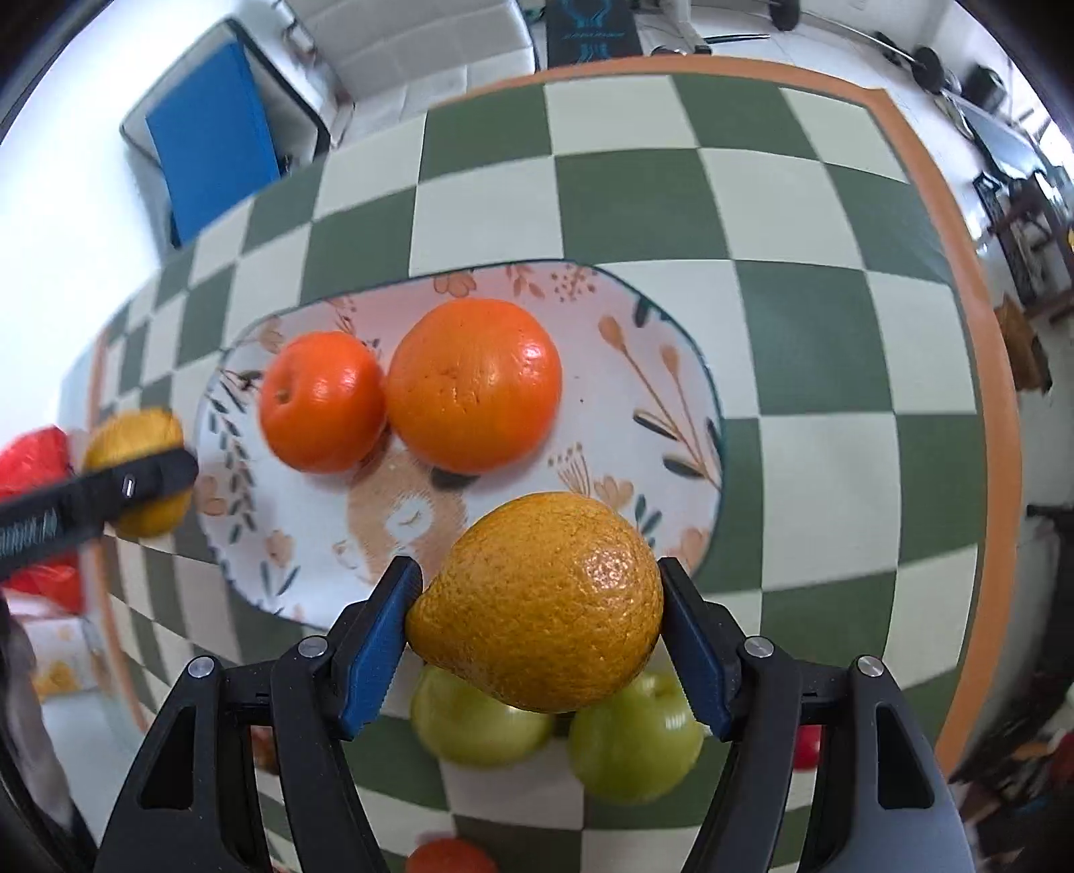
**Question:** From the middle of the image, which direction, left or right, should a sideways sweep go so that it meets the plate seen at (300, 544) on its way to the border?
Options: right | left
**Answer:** left

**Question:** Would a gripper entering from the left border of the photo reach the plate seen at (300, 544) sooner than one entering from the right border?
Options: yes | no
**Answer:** yes

